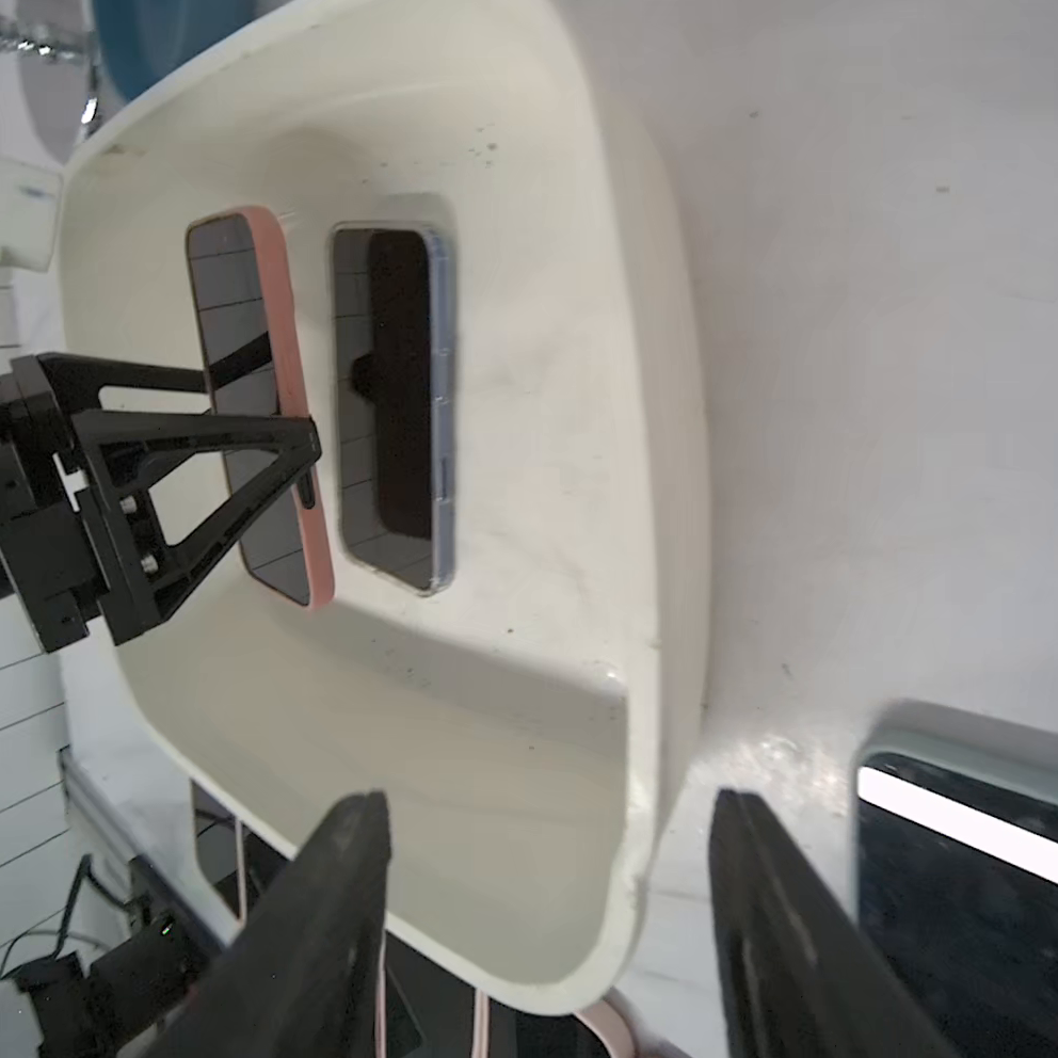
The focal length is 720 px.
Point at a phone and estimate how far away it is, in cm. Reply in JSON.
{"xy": [395, 275], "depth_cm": 30.0}
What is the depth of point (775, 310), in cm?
21.1
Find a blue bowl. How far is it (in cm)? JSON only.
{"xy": [153, 27], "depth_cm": 39.4}
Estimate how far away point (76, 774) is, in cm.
71.7
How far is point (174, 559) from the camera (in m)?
0.229
